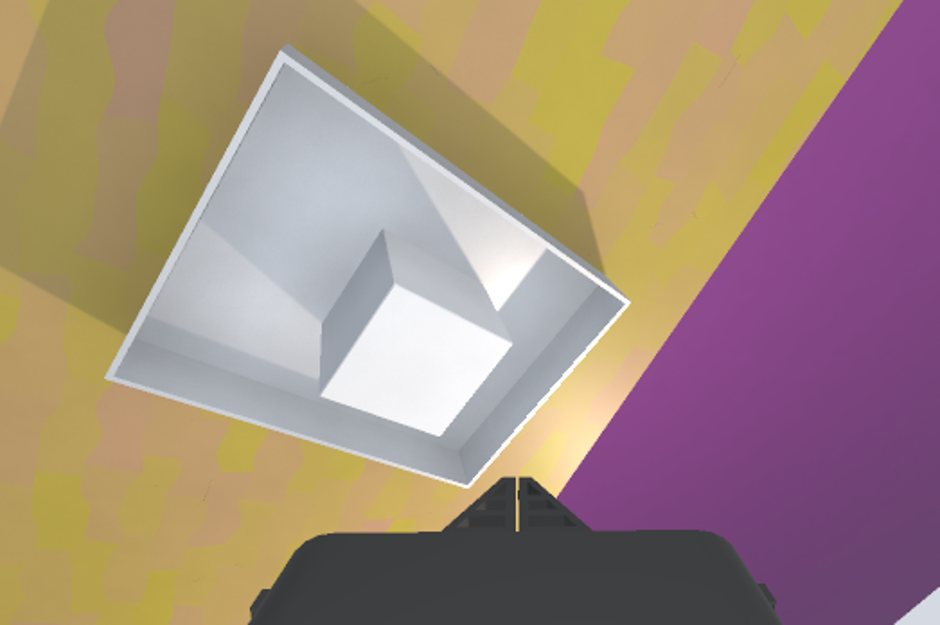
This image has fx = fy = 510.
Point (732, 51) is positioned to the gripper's right.
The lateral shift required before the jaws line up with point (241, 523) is 16.7 cm to the left.
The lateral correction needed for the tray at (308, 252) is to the left.
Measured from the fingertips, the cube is 7.8 cm away.
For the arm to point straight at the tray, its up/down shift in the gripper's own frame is 6.5 cm up.
